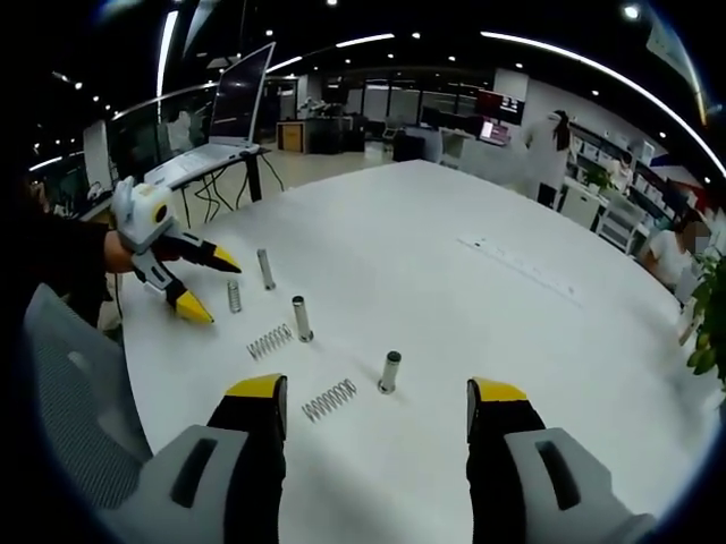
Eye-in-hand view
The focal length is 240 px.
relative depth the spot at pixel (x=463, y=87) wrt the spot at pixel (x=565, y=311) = 145.4 inches
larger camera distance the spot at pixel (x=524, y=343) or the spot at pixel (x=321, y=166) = the spot at pixel (x=321, y=166)
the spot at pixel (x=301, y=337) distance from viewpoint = 9.8 inches
